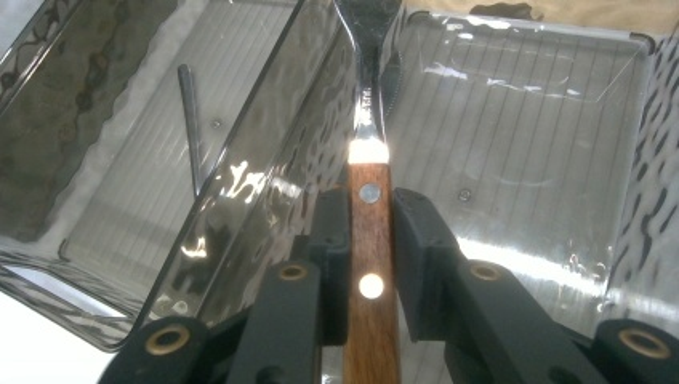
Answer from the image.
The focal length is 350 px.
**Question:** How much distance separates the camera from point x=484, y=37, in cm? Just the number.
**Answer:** 23.0

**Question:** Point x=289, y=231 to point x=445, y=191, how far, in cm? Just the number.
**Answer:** 9.3

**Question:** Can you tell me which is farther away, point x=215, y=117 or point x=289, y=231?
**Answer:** point x=215, y=117

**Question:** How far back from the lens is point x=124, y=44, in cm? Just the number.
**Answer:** 25.8

